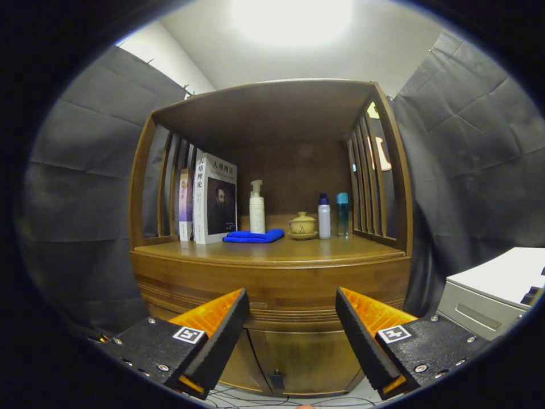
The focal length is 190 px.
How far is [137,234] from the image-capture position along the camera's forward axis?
33.2 centimetres

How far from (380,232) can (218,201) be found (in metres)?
0.423

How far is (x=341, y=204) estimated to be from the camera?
1.665ft

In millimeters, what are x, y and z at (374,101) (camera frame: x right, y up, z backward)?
(209, 258, -297)

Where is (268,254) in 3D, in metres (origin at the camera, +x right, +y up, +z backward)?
(-0.008, -0.105, -0.333)

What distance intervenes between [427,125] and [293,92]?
106.3 centimetres

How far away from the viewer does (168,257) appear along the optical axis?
0.304 meters

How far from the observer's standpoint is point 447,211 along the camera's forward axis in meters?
0.682

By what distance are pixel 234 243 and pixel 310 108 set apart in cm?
44.1

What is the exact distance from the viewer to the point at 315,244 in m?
0.407

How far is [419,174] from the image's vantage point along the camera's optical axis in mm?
844

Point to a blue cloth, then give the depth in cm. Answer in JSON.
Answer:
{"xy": [254, 236], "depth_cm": 48.4}

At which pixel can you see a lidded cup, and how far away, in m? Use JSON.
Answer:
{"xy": [301, 224], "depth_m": 0.494}

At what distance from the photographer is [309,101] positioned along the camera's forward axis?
14.68 inches

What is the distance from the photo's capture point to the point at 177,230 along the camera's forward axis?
49.4 centimetres

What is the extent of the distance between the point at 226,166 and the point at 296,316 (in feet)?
1.645

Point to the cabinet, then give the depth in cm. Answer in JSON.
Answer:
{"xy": [269, 283], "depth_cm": 25.7}

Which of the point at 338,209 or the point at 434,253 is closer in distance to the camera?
the point at 338,209

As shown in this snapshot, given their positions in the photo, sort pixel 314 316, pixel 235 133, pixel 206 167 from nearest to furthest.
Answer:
pixel 314 316, pixel 206 167, pixel 235 133

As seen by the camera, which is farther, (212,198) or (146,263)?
(212,198)

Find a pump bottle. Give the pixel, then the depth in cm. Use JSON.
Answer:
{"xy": [257, 209], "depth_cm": 54.7}
